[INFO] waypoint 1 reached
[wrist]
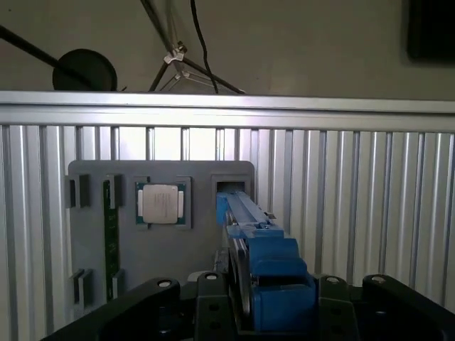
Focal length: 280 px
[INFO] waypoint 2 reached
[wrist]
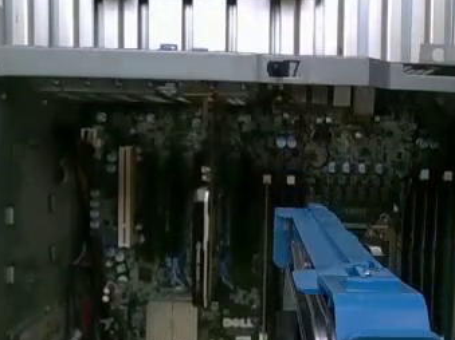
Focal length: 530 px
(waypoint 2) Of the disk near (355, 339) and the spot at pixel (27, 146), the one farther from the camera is the spot at pixel (27, 146).
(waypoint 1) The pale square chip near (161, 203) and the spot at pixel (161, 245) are 53 millimetres apart.
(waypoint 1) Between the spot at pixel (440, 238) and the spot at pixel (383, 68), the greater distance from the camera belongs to the spot at pixel (383, 68).
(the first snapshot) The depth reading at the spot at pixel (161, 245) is 316 millimetres.
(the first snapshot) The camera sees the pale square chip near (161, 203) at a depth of 299 millimetres.
